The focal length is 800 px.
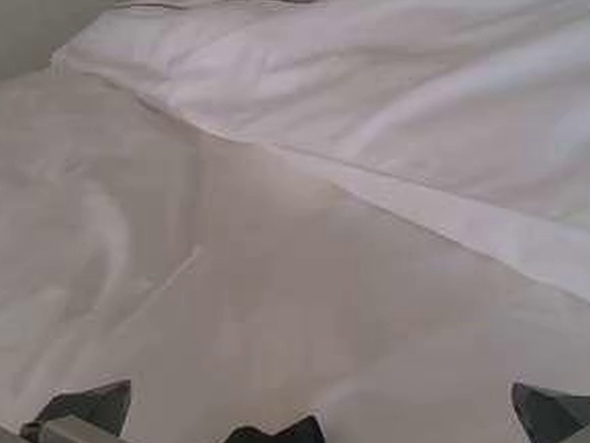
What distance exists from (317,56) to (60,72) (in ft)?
2.568

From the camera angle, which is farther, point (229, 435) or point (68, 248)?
point (68, 248)

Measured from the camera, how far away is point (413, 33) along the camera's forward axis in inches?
21.93

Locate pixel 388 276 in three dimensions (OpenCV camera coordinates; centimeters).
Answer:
(5.0, 2.9, 42.4)

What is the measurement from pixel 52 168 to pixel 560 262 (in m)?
0.550

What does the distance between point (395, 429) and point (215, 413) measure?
0.266 ft

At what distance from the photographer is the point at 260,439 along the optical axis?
0.313m

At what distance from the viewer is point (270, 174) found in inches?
24.76

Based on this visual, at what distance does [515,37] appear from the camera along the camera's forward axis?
45.9 cm

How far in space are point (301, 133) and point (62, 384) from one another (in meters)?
0.267

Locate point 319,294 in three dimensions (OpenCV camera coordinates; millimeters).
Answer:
(13, 38, 418)

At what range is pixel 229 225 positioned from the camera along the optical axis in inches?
22.17

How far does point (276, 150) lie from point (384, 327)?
0.282 m

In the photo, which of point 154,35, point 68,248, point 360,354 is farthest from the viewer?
point 154,35

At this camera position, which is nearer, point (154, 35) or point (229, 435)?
point (229, 435)

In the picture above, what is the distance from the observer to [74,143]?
830 mm

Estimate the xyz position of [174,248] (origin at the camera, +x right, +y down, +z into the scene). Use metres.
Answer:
(-0.083, 0.018, 0.550)

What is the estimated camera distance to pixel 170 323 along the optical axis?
0.416m

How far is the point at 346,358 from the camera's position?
1.199 feet

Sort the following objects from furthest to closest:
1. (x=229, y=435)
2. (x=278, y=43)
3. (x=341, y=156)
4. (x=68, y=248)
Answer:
(x=278, y=43)
(x=68, y=248)
(x=341, y=156)
(x=229, y=435)

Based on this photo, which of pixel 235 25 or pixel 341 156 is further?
pixel 235 25

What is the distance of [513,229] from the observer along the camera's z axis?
37.8 cm

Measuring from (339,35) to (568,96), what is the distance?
0.273 meters
